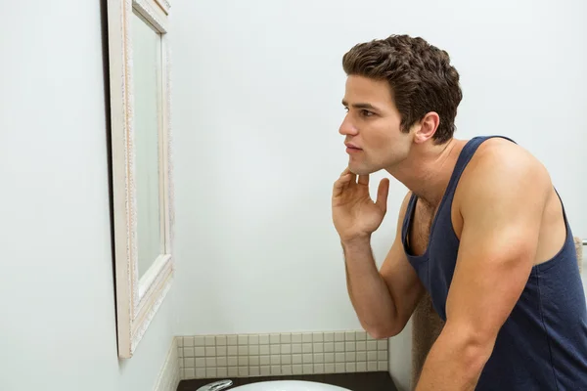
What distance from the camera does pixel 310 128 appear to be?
70.6 inches

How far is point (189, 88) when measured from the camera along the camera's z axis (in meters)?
1.75

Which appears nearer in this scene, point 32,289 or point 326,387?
point 32,289

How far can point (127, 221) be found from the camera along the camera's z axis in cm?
106

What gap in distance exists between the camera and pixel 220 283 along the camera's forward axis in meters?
1.83

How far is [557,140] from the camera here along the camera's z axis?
1.87 metres

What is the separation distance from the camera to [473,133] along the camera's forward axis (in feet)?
6.03

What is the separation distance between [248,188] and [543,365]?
0.98m

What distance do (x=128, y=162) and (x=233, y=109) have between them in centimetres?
74

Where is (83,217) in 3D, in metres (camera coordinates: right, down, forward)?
(-0.32, 0.03, 0.88)

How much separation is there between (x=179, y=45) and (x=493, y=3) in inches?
38.7

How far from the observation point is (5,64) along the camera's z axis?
2.02 feet

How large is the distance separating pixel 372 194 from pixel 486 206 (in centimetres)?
82

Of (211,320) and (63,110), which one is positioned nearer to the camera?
(63,110)

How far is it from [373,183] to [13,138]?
1303 mm

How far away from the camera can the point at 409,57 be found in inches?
47.3

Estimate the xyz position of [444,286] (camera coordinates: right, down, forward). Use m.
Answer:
(0.32, 0.20, 1.24)

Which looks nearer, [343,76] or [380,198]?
[380,198]

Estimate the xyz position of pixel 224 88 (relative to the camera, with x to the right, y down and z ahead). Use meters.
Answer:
(-0.21, -0.33, 1.76)

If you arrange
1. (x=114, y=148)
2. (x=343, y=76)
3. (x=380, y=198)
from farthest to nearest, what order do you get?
1. (x=343, y=76)
2. (x=380, y=198)
3. (x=114, y=148)

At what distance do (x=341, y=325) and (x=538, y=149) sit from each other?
0.86m

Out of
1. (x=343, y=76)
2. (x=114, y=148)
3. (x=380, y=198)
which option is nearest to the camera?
(x=114, y=148)

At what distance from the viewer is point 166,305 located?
1.69 m
